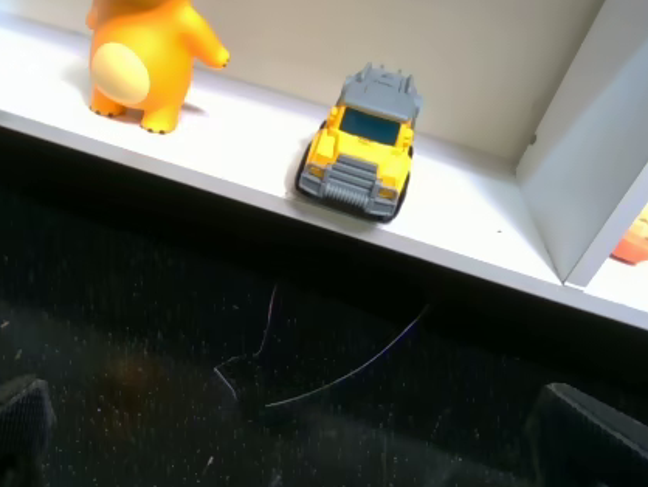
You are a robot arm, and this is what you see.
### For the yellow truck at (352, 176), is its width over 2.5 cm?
yes

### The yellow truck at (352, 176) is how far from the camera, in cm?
26.5 cm

